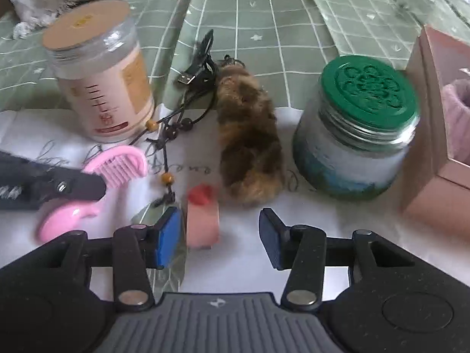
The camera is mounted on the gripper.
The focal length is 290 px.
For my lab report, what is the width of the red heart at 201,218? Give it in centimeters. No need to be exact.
approximately 2 centimeters
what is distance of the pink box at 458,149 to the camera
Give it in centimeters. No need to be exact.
approximately 17 centimeters
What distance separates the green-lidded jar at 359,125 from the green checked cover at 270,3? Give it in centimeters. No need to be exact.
approximately 31 centimeters
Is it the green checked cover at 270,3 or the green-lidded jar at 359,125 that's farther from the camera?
the green checked cover
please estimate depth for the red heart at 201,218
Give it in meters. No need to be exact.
approximately 0.17 meters
